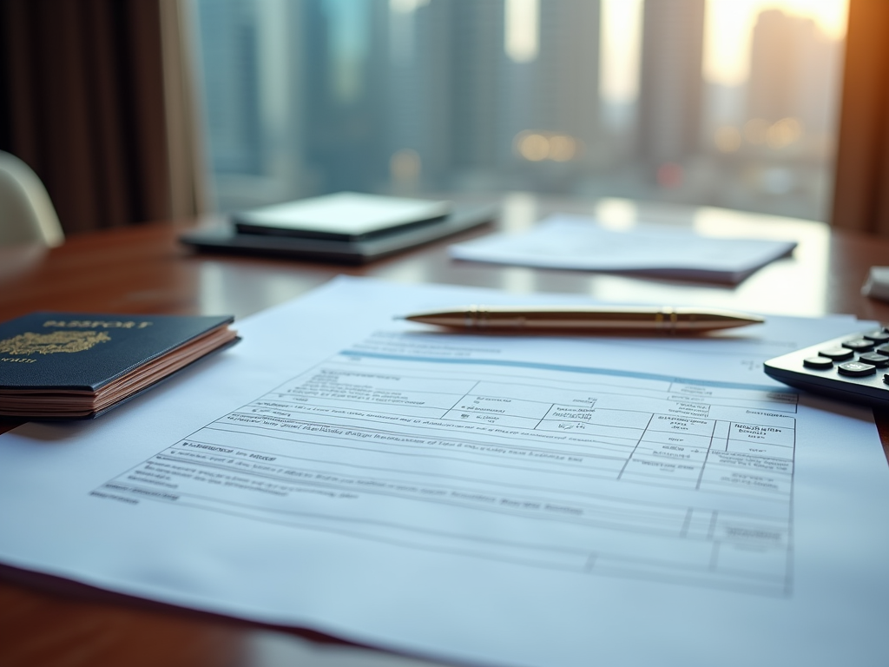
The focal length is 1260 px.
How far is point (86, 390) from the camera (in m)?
0.518
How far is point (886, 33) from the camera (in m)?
1.146
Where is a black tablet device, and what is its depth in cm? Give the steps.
Position in the image: (334, 245)
Endpoints: (182, 242), (497, 213)
Size in pixels = √((497 − 182)² + (242 − 213)²) = 316 px
Real size ≈ 20.3 cm
Depth = focal length × real size / size in pixels = 1260 × 20.3 / 316 = 80.9 cm
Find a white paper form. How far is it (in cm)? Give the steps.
Position in the image: (623, 251)
Endpoints: (452, 246), (786, 254)
Size in pixels = √((786 − 452)² + (254 − 246)²) = 334 px
Real size ≈ 21.3 cm
Depth = focal length × real size / size in pixels = 1260 × 21.3 / 334 = 80.4 cm
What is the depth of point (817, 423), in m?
0.522
